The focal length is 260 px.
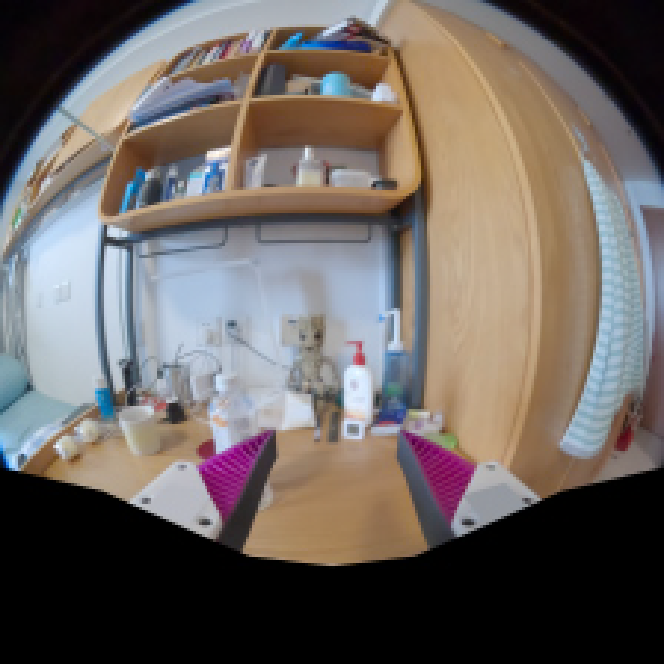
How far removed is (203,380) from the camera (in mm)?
625

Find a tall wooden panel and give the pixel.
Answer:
[505, 223]

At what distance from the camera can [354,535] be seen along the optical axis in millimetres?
286

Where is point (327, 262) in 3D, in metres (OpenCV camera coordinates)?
(-0.018, -0.196, 0.727)

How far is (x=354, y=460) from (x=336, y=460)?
0.036m

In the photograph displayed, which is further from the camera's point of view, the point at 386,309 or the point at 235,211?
the point at 386,309

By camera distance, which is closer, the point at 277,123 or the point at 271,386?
the point at 277,123

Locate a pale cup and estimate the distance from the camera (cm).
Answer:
(143,434), 40.1 cm

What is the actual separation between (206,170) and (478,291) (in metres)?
0.649

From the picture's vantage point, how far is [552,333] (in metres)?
0.266

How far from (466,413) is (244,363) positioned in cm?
61.3

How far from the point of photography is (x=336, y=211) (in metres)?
0.614

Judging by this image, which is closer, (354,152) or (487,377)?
(487,377)

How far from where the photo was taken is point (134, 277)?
0.646m

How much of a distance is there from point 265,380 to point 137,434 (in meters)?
0.428

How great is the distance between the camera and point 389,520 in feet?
1.022

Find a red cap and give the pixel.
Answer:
[357, 354]

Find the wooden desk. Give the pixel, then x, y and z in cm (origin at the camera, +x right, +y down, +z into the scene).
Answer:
[333,505], at (0.0, 28.6, 35.3)

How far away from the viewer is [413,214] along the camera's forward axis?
0.551 metres

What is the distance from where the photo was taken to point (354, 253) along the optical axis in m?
0.732

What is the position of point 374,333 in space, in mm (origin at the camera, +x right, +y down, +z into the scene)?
(124, 9, 770)
